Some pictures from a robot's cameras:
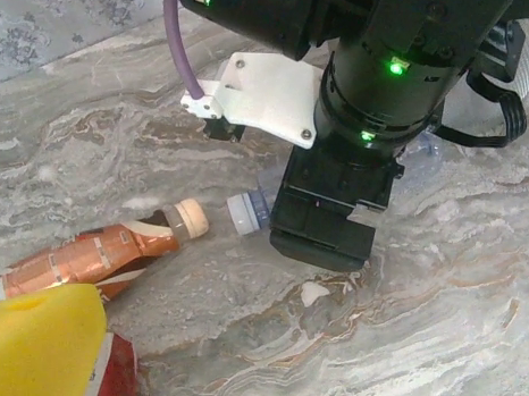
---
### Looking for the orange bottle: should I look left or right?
left

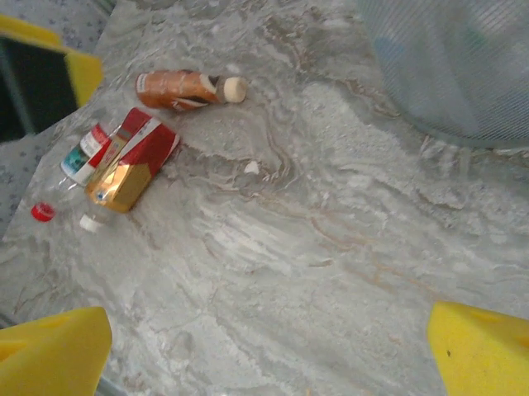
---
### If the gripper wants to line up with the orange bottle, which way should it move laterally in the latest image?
left

